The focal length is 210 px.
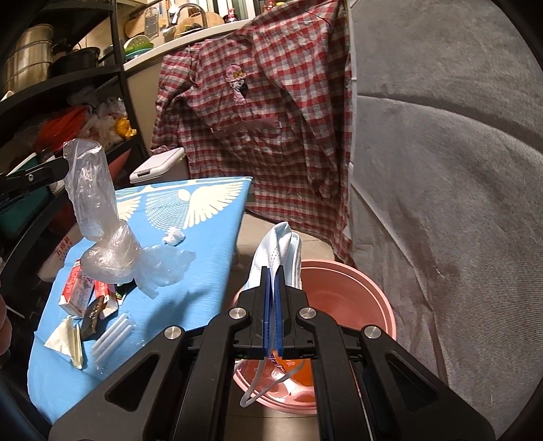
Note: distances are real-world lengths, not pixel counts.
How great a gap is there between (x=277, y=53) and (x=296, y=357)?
1.912ft

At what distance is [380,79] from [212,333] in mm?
345

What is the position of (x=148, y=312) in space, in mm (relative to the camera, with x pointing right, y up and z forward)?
(-177, -129, 242)

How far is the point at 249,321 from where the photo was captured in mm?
76

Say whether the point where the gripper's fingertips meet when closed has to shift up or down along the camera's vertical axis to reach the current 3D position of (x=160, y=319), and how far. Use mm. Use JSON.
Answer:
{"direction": "down", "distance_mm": 94}

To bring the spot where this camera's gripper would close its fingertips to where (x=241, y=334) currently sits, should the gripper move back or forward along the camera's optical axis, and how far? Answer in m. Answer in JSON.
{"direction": "back", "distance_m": 0.059}

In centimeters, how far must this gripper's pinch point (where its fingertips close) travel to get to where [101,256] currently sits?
16.2

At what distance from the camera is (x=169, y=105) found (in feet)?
2.156

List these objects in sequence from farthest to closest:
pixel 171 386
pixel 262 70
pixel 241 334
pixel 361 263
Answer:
pixel 262 70 → pixel 361 263 → pixel 241 334 → pixel 171 386

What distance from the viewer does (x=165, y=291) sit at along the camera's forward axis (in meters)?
0.270

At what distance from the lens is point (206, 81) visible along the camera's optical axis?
609 mm

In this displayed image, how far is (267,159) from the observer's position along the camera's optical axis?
0.693 m

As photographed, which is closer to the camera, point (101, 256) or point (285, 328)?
point (285, 328)

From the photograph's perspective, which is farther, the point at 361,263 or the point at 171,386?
the point at 361,263

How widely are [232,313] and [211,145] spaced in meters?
0.859

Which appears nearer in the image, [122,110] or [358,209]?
[358,209]

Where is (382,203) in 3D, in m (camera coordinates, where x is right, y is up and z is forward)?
(0.176, 0.031, 0.296)

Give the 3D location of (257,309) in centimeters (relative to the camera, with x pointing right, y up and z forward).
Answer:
(-0.6, -3.7, 8.4)

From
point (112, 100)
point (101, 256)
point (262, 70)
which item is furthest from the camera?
point (112, 100)

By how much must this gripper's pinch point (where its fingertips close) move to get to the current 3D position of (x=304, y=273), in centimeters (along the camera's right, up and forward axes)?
(5.7, -5.3, 22.9)

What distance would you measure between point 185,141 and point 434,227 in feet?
2.881

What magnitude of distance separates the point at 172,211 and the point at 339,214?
0.452 metres

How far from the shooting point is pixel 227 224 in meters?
0.376

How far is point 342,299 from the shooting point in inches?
14.00

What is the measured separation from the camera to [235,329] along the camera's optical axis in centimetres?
7.1

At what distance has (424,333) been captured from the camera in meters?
0.168

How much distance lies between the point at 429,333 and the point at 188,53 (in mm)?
1015
